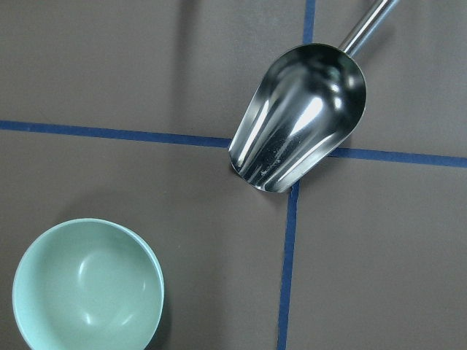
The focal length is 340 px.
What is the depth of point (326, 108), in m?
0.321
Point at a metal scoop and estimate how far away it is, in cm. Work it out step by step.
Location: (299, 117)
Opposite edges: (272, 65), (363, 113)
Size in pixels = √((363 − 272)² + (113 − 65)²) = 103 px
Real size ≈ 9.4 cm
Depth = focal length × real size ÷ size in pixels = 340 × 9.4 ÷ 103 = 31.0 cm
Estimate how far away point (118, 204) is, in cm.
35.7
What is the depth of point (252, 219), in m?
0.347
